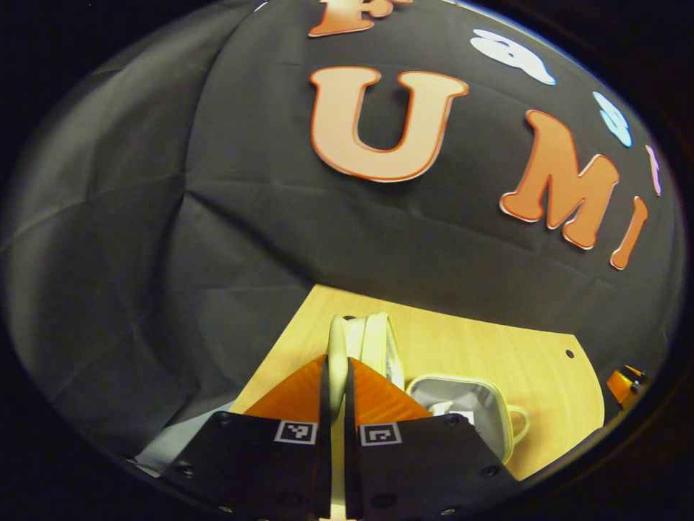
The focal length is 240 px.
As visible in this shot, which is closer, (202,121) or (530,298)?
(202,121)

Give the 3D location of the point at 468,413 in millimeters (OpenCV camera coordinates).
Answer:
(258, 359, 332)

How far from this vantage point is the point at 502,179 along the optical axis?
0.396 meters

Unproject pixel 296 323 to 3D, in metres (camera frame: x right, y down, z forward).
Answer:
(-0.131, 0.184, 0.569)

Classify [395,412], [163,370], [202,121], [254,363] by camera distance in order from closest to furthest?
[395,412], [202,121], [163,370], [254,363]

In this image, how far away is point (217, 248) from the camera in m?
0.599

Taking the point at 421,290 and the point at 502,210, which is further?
the point at 421,290

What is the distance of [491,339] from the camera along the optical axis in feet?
1.900

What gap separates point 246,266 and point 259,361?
44.9cm

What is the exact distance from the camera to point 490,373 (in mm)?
452

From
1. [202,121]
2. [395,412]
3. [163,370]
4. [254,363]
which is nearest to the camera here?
[395,412]

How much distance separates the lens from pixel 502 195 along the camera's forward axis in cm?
41.6

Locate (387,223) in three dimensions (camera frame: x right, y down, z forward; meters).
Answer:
(0.097, -0.100, 0.536)

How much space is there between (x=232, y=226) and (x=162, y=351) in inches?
19.87

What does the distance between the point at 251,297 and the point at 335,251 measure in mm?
332

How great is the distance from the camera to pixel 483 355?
1.690ft

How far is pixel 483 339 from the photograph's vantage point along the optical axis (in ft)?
1.902

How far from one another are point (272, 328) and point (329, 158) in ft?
2.127

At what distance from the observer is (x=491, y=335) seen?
596mm

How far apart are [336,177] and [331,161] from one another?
4.6 cm

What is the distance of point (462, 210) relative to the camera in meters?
0.468

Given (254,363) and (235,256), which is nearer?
(235,256)

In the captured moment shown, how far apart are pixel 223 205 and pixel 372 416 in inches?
24.71
